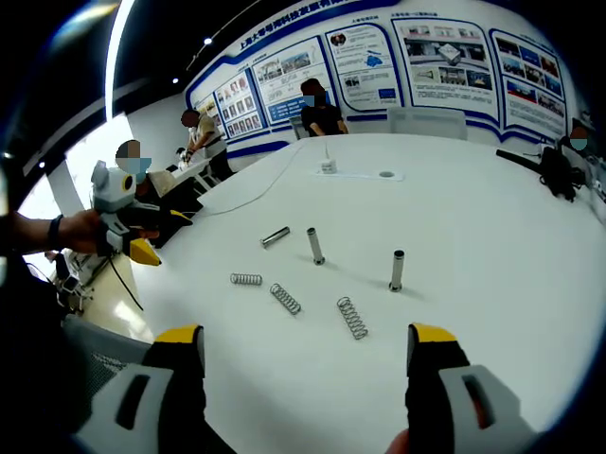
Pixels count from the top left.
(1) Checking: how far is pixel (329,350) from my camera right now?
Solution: 18.2 cm
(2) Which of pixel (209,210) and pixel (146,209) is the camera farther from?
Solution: pixel (209,210)
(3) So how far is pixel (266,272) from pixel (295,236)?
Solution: 9.0 cm
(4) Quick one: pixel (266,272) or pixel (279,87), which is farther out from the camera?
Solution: pixel (279,87)
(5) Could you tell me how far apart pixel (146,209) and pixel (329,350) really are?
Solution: 34.2 cm
